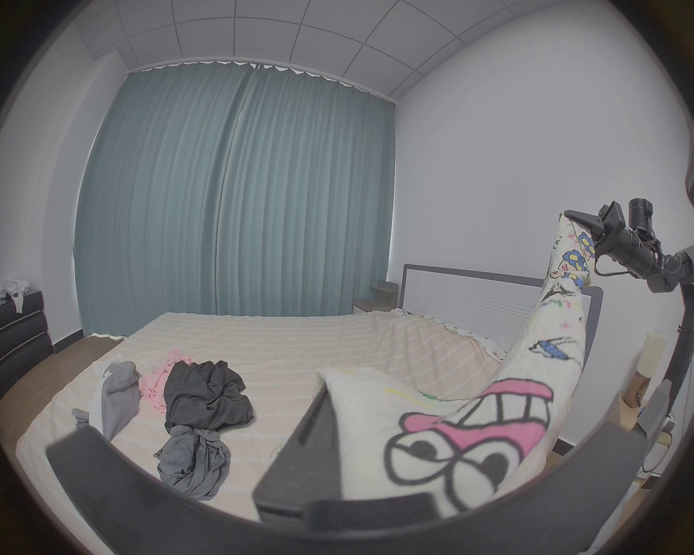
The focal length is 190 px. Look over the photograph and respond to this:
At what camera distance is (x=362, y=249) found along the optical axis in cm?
189.1

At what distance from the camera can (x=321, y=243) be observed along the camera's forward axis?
67.31 inches

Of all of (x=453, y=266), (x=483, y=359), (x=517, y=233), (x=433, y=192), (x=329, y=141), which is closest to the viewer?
(x=483, y=359)

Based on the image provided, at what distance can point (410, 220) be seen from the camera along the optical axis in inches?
66.27

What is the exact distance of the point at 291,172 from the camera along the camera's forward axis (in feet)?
4.994

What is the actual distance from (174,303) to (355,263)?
1.745 meters

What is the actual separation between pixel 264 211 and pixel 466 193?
5.219 ft

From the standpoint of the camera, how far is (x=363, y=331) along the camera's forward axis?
3.804 ft

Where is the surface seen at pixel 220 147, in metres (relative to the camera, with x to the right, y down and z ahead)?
(-1.086, -1.121, 1.219)

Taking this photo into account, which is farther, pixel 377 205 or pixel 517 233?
pixel 377 205

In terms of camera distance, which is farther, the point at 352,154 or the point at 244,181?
the point at 352,154

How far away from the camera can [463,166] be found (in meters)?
1.097

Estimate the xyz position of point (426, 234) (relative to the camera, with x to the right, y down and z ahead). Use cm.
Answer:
(67.6, -36.6, 148.9)

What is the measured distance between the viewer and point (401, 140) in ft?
5.777

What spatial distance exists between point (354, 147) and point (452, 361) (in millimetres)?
2005

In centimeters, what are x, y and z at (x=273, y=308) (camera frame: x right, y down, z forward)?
(-65.7, 28.2, 162.0)

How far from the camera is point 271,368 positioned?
68.3 cm

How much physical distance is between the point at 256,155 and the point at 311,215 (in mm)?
741

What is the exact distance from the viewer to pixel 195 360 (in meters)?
0.613

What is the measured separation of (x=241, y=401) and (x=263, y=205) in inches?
58.56

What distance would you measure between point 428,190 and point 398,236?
545 mm

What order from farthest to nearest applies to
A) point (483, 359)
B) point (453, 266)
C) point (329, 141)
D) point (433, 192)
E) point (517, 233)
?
1. point (329, 141)
2. point (433, 192)
3. point (453, 266)
4. point (517, 233)
5. point (483, 359)

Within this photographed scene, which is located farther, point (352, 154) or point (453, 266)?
point (352, 154)
